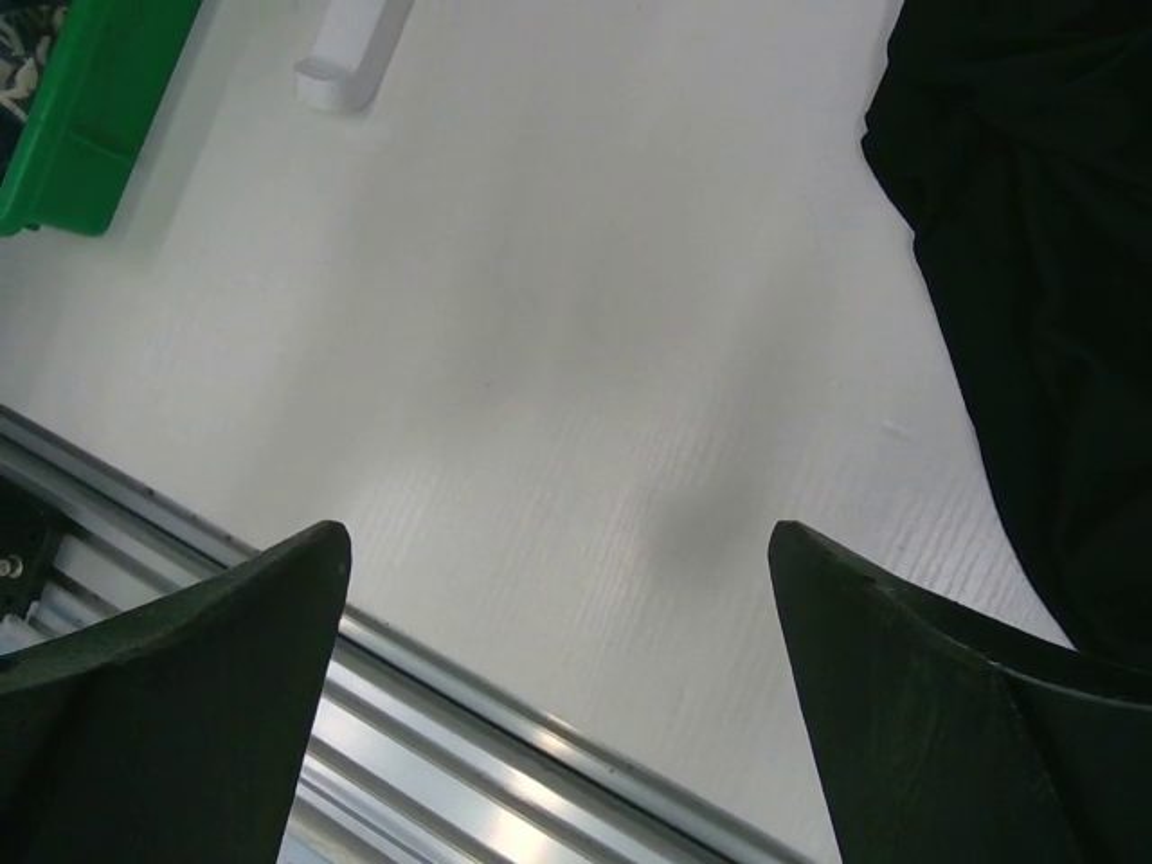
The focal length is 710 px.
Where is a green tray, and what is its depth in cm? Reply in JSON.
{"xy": [110, 67], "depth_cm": 35.9}
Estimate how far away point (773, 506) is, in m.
0.29
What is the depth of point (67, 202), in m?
0.37
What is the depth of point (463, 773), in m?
0.33
